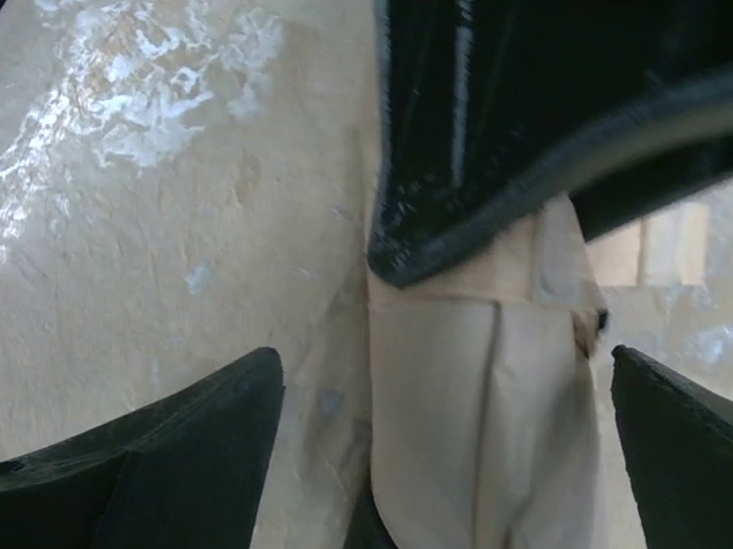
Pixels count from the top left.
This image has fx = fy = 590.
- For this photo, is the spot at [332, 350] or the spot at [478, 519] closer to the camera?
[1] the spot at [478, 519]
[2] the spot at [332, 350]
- [1] the spot at [478, 519]
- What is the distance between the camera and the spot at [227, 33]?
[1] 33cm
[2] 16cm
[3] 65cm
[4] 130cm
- [2] 16cm
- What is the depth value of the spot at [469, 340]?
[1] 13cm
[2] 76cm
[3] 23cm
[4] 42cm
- [1] 13cm
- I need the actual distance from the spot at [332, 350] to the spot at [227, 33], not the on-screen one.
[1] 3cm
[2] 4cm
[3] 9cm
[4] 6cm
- [3] 9cm
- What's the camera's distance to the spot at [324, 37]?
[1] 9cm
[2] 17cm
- [2] 17cm
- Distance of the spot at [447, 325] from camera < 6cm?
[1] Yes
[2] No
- [2] No
